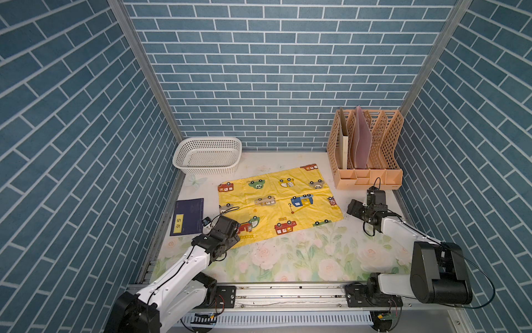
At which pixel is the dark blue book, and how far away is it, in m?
(186, 220), 0.939 m
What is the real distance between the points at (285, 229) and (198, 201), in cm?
45.3
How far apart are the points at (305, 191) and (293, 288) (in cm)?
44.0
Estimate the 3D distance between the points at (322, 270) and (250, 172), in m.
0.596
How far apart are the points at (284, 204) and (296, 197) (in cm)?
7.5
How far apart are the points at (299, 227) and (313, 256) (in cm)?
13.4
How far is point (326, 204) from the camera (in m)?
1.011
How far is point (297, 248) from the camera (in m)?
0.873
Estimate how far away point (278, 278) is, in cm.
79.5
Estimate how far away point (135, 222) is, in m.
0.815
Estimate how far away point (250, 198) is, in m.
1.012
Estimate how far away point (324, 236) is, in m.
0.906
